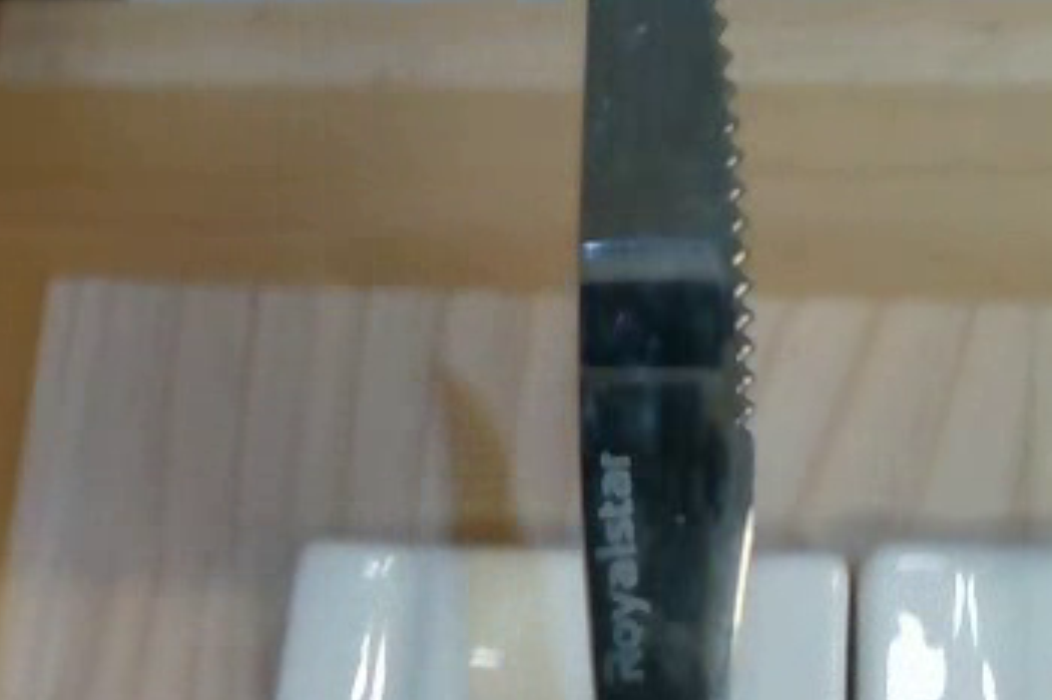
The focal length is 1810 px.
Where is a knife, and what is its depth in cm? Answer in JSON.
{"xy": [662, 232], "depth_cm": 16.3}
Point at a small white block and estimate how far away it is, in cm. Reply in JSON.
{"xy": [1017, 665], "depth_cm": 33.3}
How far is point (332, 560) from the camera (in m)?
0.368
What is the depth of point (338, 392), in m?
0.398
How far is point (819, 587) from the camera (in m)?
0.346
